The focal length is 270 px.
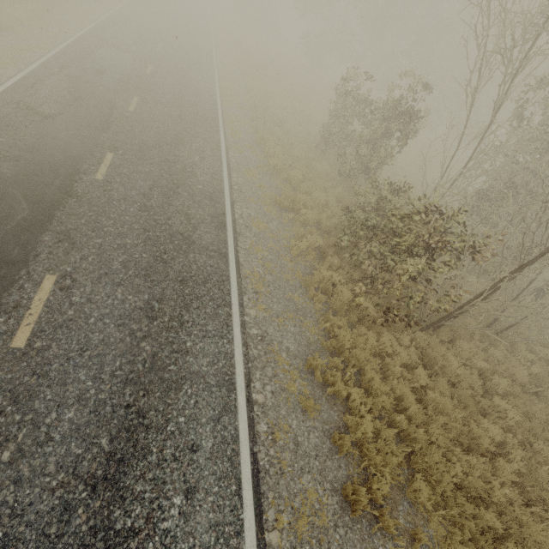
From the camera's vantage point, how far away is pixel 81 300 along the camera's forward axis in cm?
518

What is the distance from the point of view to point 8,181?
643cm

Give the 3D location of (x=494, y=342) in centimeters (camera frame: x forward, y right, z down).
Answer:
(898, 720, 223)

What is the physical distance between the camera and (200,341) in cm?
554

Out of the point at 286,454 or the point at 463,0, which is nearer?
the point at 286,454

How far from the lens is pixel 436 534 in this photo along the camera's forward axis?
16.1ft

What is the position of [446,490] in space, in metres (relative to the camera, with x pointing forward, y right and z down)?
(5.15, 3.23, 4.05)

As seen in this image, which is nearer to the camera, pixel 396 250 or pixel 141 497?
pixel 141 497

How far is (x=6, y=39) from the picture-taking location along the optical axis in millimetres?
11633

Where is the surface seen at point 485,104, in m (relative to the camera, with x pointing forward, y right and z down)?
(23.03, 17.67, -14.29)

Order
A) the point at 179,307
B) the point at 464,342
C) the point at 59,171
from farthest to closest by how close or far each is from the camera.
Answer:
the point at 464,342
the point at 59,171
the point at 179,307

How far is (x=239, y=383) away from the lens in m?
5.32

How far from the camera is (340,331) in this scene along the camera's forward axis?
7.18m

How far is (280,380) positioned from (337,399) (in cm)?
136

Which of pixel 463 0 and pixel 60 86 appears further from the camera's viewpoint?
pixel 463 0

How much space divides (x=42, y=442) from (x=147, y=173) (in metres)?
7.21

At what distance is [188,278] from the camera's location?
646cm

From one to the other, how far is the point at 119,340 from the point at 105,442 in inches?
63.3

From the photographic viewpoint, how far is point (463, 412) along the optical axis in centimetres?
634

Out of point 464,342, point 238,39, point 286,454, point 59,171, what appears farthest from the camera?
point 238,39

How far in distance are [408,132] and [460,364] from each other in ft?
28.5
